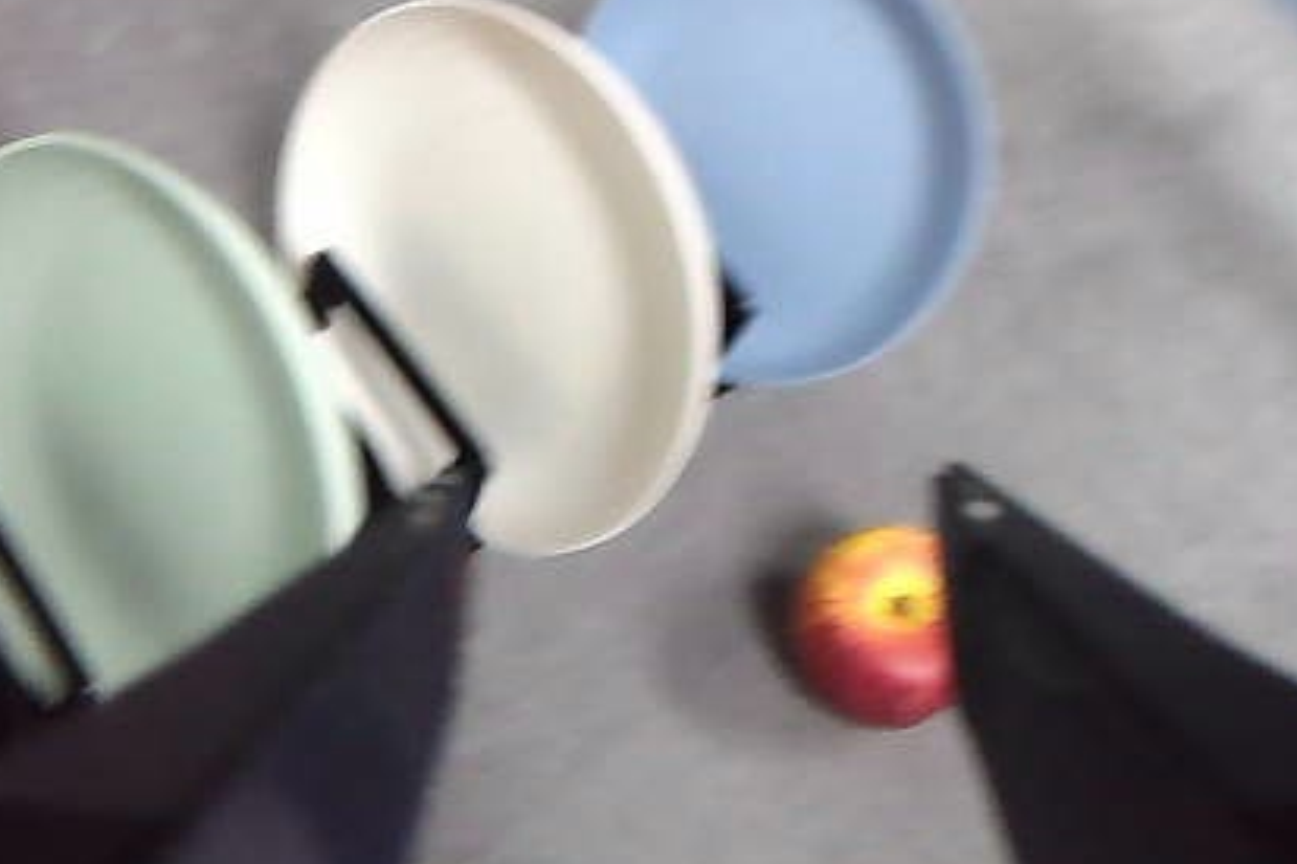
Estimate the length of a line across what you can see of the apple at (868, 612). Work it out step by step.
Real size ≈ 6.9 cm
Opposite edges: (860, 532), (879, 722)
Size in the image = sqrt((879 - 860)^2 + (722 - 532)^2) = 191 px
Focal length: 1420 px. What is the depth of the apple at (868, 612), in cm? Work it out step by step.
Distance from the camera = focal length * real size / size in the image = 1420 * 6.9 / 191 = 51.3 cm
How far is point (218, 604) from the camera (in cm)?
43.7
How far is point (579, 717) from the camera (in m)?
0.529
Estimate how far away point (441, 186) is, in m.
0.528
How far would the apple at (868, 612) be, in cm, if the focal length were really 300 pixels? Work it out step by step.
Distance from the camera = focal length * real size / size in the image = 300 * 6.9 / 191 = 10.8 cm
